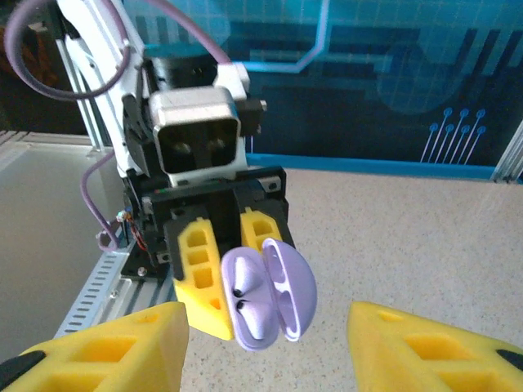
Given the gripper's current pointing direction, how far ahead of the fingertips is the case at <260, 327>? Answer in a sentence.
The fingertips would draw even with the case at <260, 327> after a forward move of 1.4 inches.
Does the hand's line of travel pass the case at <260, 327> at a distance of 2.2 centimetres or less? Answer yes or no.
No
